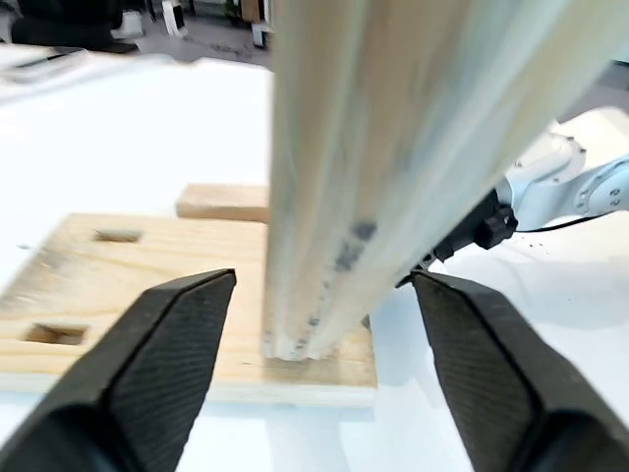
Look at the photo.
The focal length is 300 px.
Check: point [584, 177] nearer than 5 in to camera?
no
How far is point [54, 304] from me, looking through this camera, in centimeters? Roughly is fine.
19
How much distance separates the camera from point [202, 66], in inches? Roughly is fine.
24
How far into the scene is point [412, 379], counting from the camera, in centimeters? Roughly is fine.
20
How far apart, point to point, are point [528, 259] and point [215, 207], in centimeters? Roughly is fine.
30
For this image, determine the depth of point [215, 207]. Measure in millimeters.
269
